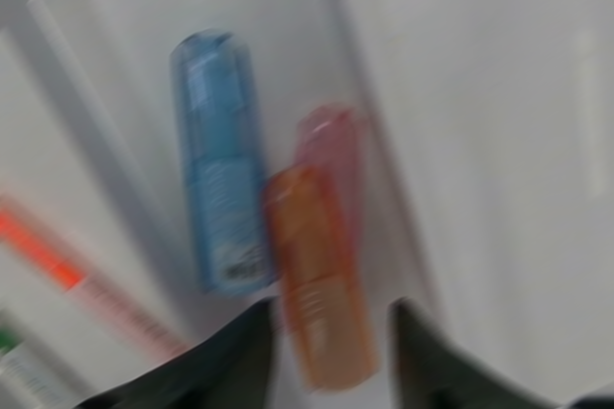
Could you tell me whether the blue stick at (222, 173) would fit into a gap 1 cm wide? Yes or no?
no
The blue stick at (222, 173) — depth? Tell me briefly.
It's 15.8 cm away.
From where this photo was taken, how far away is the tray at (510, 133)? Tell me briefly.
The camera is 18.8 cm from the tray at (510, 133).
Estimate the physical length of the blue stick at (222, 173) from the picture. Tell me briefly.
around 8.4 cm
